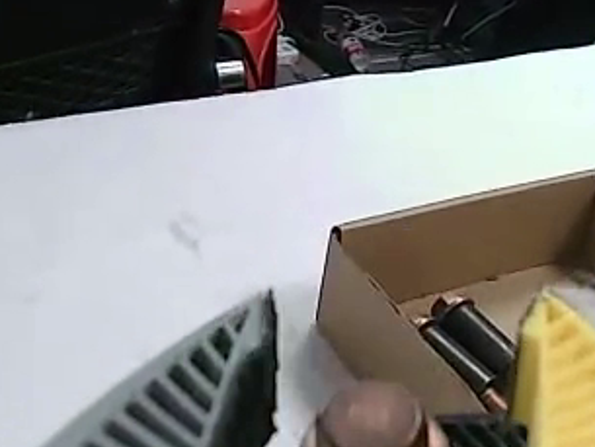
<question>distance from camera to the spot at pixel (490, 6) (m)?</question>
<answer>approximately 2.308 metres</answer>
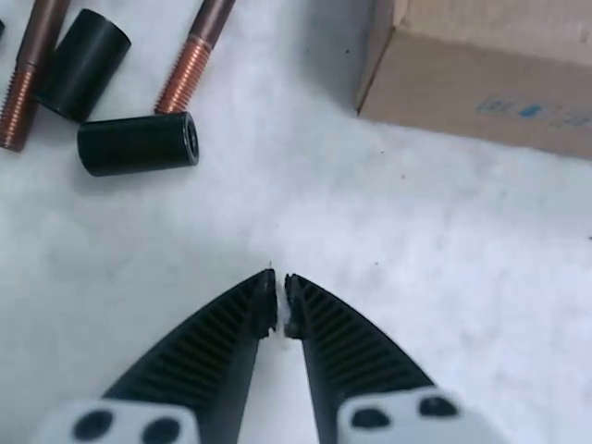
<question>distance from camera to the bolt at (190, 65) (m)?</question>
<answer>approximately 0.144 metres</answer>
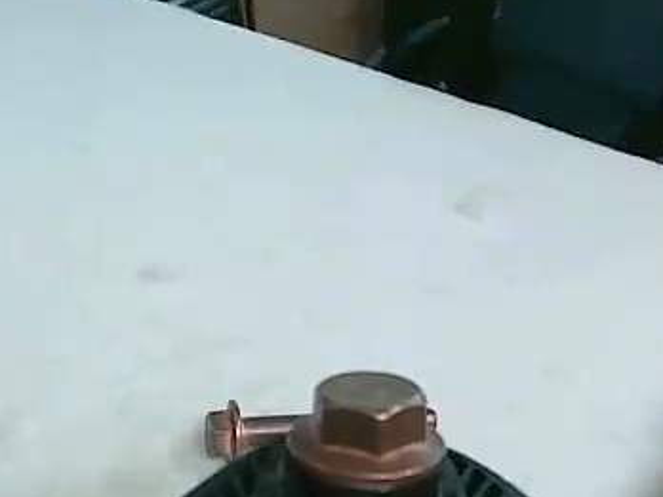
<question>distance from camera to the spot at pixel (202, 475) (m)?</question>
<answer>approximately 0.275 metres</answer>
